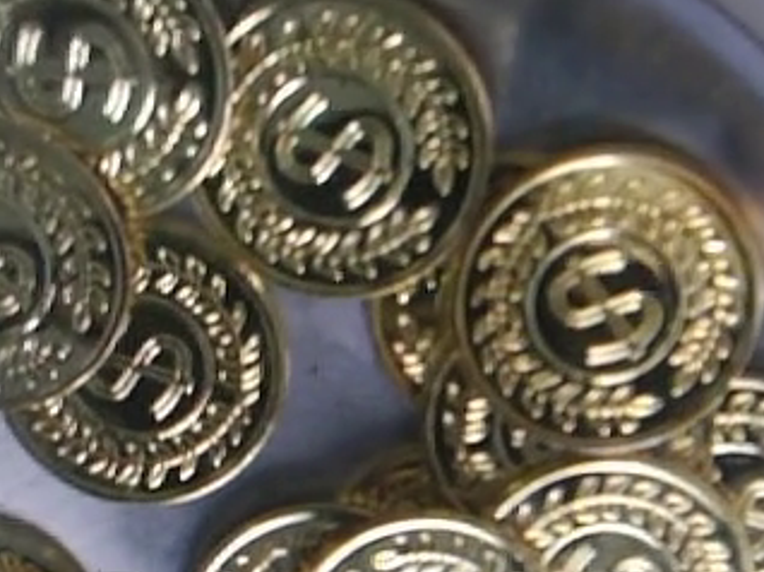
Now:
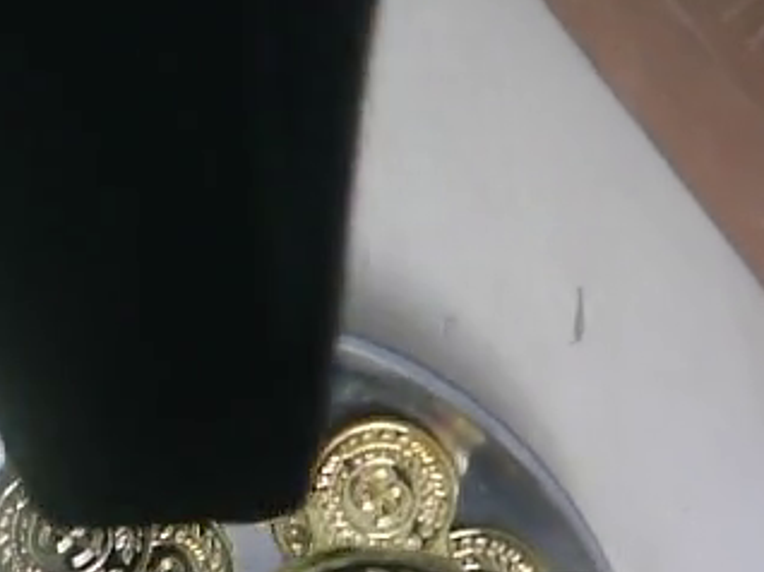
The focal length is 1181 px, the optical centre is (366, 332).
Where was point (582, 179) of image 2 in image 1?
out of view
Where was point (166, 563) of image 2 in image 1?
[156, 340]
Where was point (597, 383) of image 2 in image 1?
out of view
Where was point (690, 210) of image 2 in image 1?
out of view
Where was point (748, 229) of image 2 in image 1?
out of view
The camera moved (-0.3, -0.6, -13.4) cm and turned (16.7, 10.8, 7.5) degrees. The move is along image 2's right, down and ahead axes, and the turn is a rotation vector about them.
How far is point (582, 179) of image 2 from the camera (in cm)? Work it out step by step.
In image 1: out of view, so can't triangulate
Depth by eye ≈ 28.5 cm
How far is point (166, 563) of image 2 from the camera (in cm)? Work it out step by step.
In image 1: (156, 340)
Lens distortion: small
Corrected for the turn = (156, 340) rotated by (-16.7, -10.8, -7.5) degrees = (-76, 753)
Parallax in x = -76 − 166 = -242 px
Pixels from centre = -76 − 366 = -442 px
Depth = (focal length × move right − pixels from centre × move ahead) / parallax = (1181 × (-0.3) − (-442) × (-13.4)) / (-242) = (-354.3 − 5922.8) / (-242) = -6277.1 / (-242) = 25.9 cm
